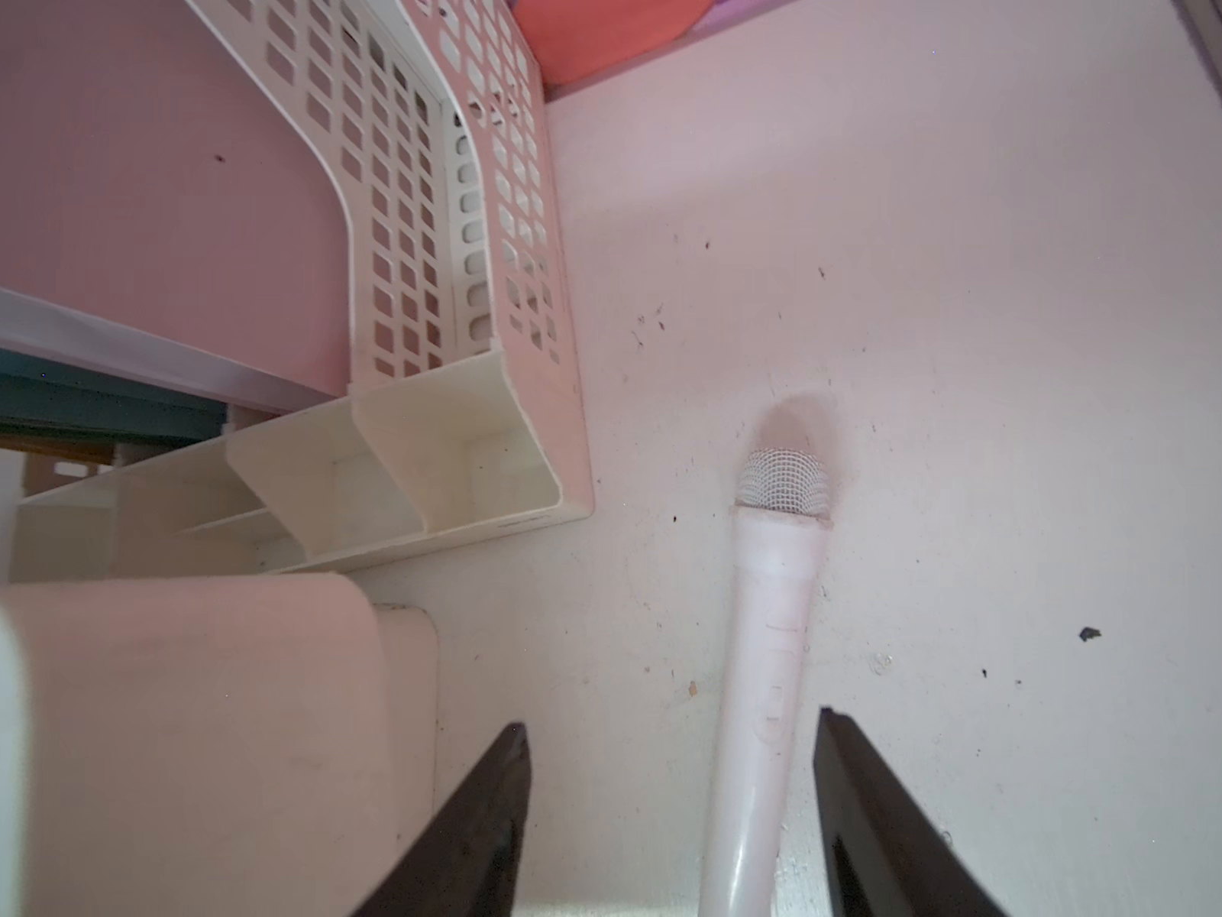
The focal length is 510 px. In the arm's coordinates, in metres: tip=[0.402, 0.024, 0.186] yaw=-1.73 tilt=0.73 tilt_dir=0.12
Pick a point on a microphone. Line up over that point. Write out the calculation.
Microphone: at (769, 635)
Spot straight below the gripper: (752, 657)
Gap right in the picture ≈ 0.008 m
Gap up in the picture ≈ 0.008 m
Picture right, in the arm's axes = (cos(yaw), sin(yaw)) = (cos(-1.73), sin(-1.73)) = (-0.159, -0.987)
Picture up, in the arm's axes = (-sin(yaw), cos(yaw)) = (0.987, -0.159)
Move = gap right × picture right + gap up × picture up = 0.008 × (-0.159, -0.987) + 0.008 × (0.987, -0.159) = (0.007, -0.009) m
Goal = tip + move = (0.402, 0.024) + (0.007, -0.009) = (0.409, 0.015) m
Length of the move = √(0.007² + (-0.009)²) = 0.011 m
Lined up already (within 0.02 m)? 0.011 < 0.02, so yes
